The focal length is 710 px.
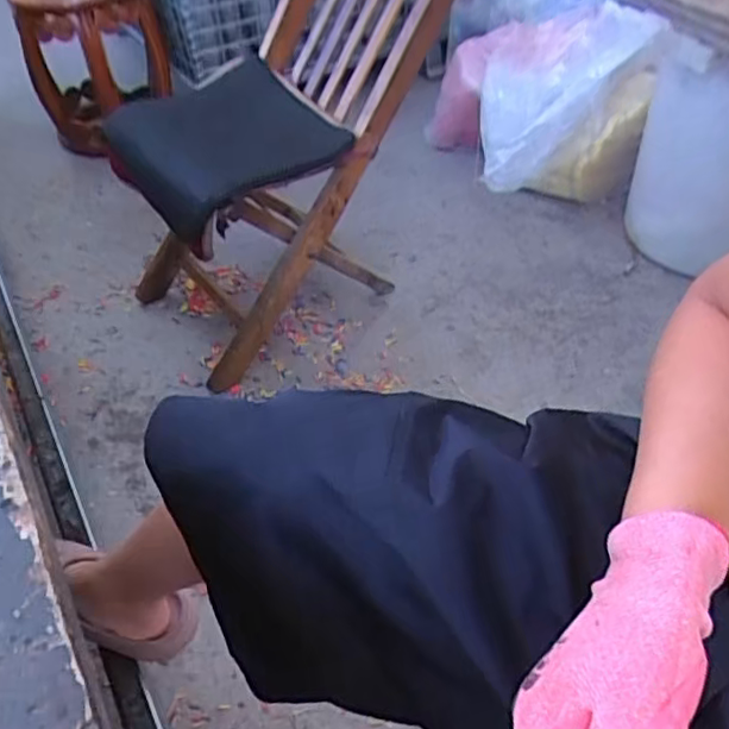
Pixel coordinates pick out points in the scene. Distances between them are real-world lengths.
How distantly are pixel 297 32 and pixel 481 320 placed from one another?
603 millimetres

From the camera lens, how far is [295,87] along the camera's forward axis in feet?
3.791

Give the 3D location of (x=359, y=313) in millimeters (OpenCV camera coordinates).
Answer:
(-9, -94, 1306)

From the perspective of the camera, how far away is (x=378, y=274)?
136.8cm

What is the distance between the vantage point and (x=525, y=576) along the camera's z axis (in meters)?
0.434

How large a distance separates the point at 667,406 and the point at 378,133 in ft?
2.692

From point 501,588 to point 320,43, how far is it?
1039mm

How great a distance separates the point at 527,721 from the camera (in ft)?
0.923

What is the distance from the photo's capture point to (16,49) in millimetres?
2318

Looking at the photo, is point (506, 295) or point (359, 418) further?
point (506, 295)

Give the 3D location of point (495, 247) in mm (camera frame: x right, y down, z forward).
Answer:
(262, -234, 1441)

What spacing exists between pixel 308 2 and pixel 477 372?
0.698 m

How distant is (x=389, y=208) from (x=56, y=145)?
32.32 inches

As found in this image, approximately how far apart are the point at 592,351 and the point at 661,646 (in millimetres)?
1025

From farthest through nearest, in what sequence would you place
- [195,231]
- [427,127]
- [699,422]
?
1. [427,127]
2. [195,231]
3. [699,422]

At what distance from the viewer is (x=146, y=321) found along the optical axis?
1.319 metres

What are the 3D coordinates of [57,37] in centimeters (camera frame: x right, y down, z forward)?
(-65.2, -69.5, 148.8)

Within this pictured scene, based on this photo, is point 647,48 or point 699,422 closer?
point 699,422

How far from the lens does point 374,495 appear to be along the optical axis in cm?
43.5

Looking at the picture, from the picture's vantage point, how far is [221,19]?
1.450 metres

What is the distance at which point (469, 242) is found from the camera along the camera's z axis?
144.9 centimetres

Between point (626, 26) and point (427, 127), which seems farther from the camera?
point (427, 127)

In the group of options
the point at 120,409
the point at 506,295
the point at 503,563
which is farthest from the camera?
the point at 506,295
